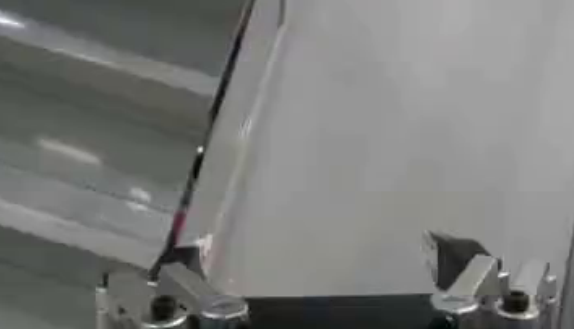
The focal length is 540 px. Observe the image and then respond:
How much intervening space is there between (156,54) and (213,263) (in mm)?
592

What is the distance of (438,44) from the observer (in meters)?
1.678

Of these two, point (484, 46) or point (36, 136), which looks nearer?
point (36, 136)

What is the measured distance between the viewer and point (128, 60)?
1055 mm

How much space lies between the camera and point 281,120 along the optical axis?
5.239 feet

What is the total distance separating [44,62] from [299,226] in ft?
2.553

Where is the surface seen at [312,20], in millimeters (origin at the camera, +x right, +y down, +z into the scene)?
(80, -454, 1668)

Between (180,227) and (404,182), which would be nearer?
(180,227)

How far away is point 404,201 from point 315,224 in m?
0.276

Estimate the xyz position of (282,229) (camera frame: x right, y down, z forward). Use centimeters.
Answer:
(-1.0, 18.1, 153.4)

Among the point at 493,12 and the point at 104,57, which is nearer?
the point at 104,57

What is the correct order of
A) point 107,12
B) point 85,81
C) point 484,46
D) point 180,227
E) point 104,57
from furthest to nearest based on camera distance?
point 484,46
point 107,12
point 85,81
point 104,57
point 180,227

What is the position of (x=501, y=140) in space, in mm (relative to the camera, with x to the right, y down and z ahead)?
(668, -76, 1637)

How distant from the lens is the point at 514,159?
5.346 ft

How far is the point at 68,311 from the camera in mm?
1305

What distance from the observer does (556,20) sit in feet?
5.597

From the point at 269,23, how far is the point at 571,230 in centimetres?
110.6

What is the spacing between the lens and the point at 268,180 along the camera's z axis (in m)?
1.556

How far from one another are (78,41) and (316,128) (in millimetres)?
738

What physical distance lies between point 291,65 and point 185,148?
43.7 cm

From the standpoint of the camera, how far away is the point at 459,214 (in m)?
1.593

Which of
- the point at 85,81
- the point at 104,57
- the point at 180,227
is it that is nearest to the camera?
the point at 180,227

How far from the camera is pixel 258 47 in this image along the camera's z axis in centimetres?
124.3
